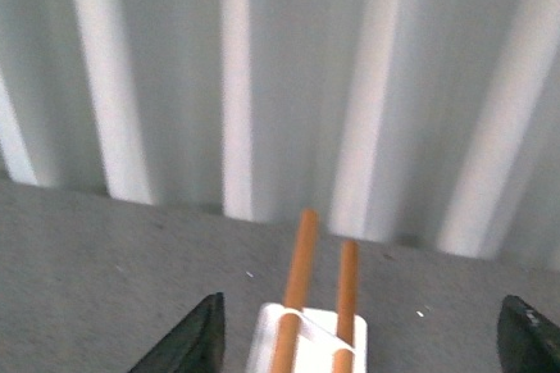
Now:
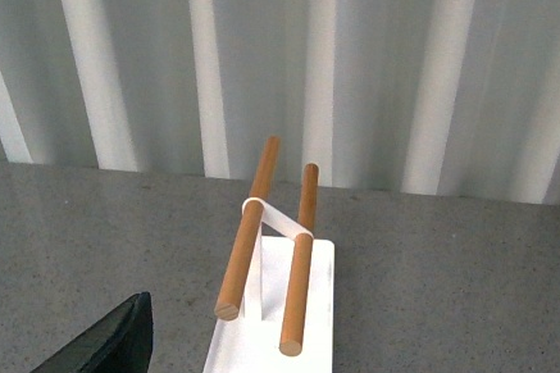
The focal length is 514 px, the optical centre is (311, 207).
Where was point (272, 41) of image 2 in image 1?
[312, 82]
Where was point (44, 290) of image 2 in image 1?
[43, 362]
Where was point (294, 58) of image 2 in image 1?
[335, 102]
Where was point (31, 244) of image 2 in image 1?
[31, 296]
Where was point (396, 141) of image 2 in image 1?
[438, 197]
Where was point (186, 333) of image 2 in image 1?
out of view
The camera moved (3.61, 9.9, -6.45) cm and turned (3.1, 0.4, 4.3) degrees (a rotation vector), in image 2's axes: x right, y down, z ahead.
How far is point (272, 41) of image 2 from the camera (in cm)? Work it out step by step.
Match in image 1: (312, 82)
Lens distortion: small
Corrected for the turn = (312, 82) rotated by (-3.1, -0.4, -4.3) degrees = (300, 111)
Shift in y = 111 - 41 = 70 px
Pixels from centre = 111 - 207 = -96 px
Depth = (focal length · move down - pixels from centre · move ahead) / shift = (514 · 9.9 - (-96) · (-6.45)) / 70 = (5088.6 - 619.2) / 70 = 4469.4 / 70 = 63.8 cm
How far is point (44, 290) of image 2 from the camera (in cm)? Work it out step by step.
Match in image 1: (43, 362)
Lens distortion: small
Corrected for the turn = (43, 362) rotated by (-3.1, -0.4, -4.3) degrees = (47, 414)
Shift in y = 414 - 290 = 124 px
Pixels from centre = 414 - 207 = 207 px
Depth = (focal length · move down - pixels from centre · move ahead) / shift = (514 · 9.9 - 207 · (-6.45)) / 124 = (5088.6 - (-1335.15)) / 124 = 6423.75 / 124 = 51.8 cm
